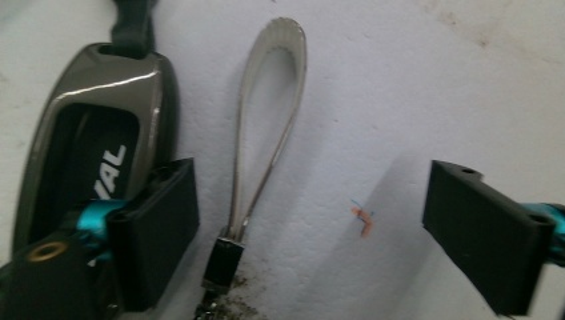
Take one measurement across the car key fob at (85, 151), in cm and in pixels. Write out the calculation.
Physical size: about 3.6 cm
Endpoints: (35, 139), (150, 168)
Size in the image = sqrt((150 - 35)^2 + (168 - 139)^2) = 119 px
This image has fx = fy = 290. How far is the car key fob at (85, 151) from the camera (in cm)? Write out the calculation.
Depth = focal length * physical size / size in the image = 290 * 3.6 / 119 = 8.8 cm
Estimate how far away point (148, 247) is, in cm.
6.3
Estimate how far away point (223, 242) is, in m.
0.086
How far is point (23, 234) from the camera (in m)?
0.082
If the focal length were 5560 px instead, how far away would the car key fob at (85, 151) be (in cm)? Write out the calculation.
Depth = focal length * physical size / size in the image = 5560 * 3.6 / 119 = 168.2 cm
